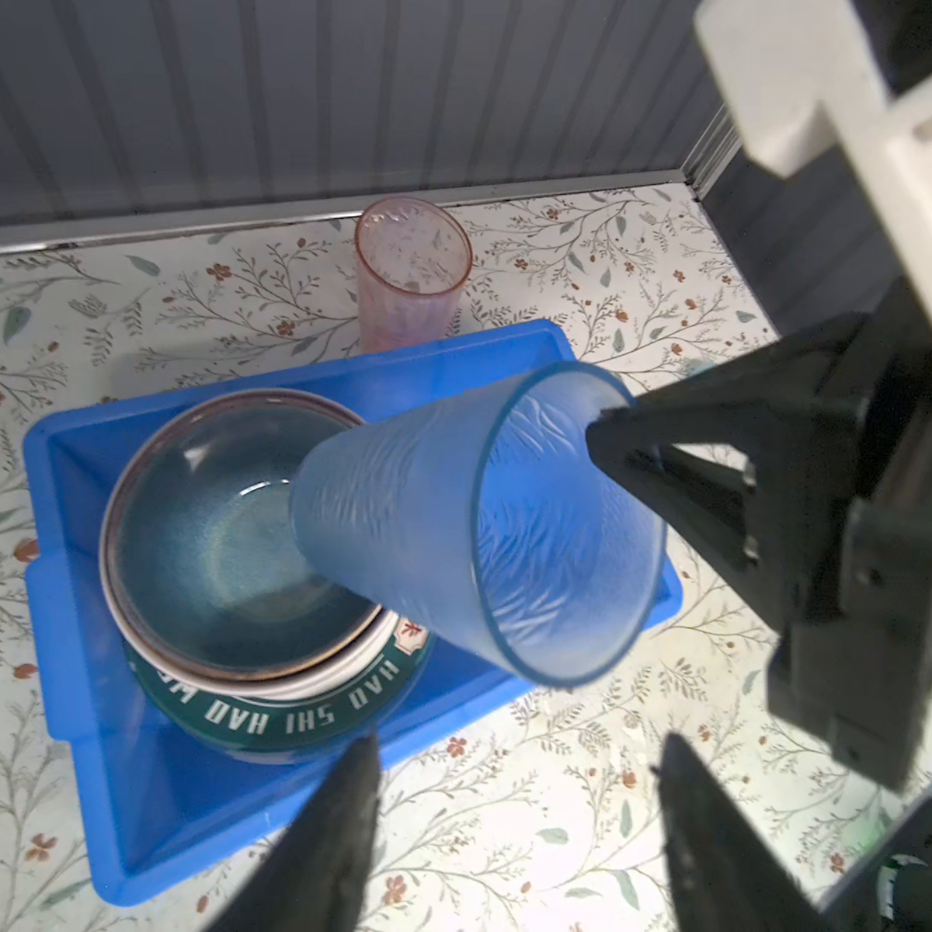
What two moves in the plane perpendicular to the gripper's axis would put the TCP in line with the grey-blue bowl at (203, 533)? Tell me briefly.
Move 0.180 m left and 0.084 m down.
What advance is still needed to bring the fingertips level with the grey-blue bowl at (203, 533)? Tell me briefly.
Something like 0.201 m.
